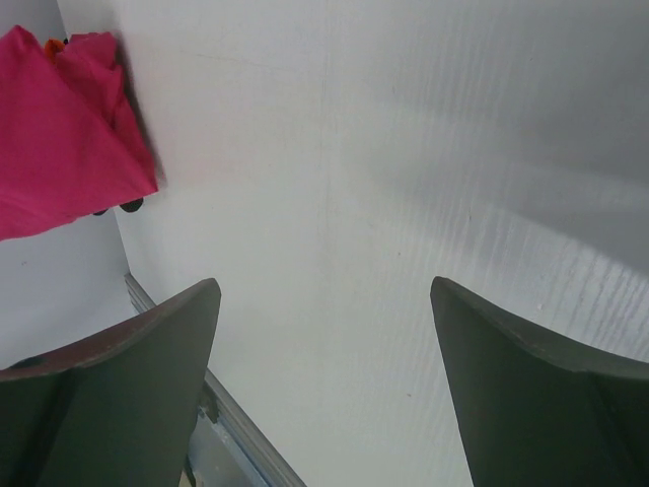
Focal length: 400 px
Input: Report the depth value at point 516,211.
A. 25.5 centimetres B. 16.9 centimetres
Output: B. 16.9 centimetres
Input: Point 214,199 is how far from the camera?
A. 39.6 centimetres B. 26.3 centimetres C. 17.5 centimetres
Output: A. 39.6 centimetres
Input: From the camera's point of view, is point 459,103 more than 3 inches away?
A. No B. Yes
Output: B. Yes
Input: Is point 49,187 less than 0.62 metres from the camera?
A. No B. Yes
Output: B. Yes
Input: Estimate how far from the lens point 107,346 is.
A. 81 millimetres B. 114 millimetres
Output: A. 81 millimetres
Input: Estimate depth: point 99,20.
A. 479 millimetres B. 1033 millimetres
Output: A. 479 millimetres
